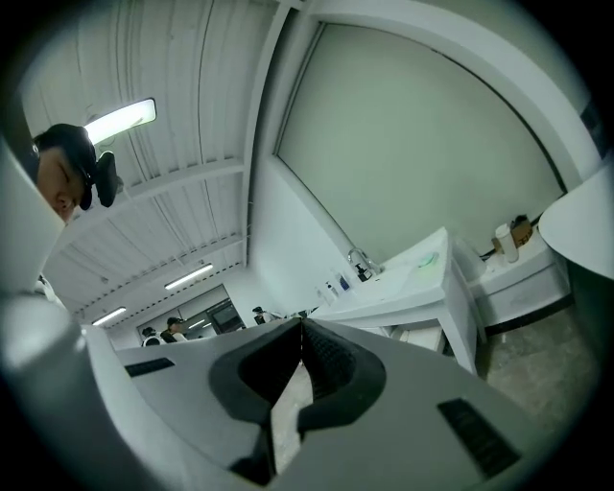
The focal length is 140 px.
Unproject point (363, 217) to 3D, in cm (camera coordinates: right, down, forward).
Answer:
(48.4, -24.4, 116.8)

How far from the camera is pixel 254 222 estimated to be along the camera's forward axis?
8.790ft

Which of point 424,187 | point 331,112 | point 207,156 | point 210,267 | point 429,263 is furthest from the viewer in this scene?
point 210,267

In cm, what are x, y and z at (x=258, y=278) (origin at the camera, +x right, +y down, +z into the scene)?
(-149.7, 103.3, 442.1)

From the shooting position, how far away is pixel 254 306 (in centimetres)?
427.5

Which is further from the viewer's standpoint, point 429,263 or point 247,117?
point 247,117

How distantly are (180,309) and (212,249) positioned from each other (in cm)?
292.8

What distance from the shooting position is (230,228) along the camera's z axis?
2.98 metres

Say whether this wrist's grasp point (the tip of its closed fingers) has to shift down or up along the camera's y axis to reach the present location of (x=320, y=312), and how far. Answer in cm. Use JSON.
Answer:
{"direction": "down", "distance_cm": 45.8}

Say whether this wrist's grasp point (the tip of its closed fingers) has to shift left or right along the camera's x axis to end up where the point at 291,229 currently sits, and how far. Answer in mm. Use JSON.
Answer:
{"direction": "left", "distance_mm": 174}

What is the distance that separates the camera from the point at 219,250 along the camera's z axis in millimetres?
3022

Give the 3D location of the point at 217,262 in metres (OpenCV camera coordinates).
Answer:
(-2.565, 0.472, 3.821)

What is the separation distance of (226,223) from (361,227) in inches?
104.28

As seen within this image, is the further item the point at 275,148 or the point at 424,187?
the point at 275,148

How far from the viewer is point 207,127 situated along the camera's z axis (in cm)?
114.7

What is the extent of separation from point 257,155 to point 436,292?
2.19m

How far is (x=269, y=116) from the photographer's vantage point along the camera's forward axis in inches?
48.72

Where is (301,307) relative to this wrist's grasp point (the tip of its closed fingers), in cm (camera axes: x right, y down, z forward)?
(-6.8, 106.7, 242.3)

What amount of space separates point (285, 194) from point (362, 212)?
0.88 meters

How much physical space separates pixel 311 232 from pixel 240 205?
1813 mm

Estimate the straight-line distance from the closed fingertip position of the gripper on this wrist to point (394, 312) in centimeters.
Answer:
57.4

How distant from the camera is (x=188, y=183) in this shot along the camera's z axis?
1.39m

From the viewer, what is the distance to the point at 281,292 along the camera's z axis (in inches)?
122.16

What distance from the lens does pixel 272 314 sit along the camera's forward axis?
3.29 metres

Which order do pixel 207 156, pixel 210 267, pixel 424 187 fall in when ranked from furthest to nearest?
pixel 210 267, pixel 207 156, pixel 424 187

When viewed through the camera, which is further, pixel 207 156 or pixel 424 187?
pixel 207 156

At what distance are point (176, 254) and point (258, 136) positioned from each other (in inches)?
108.74
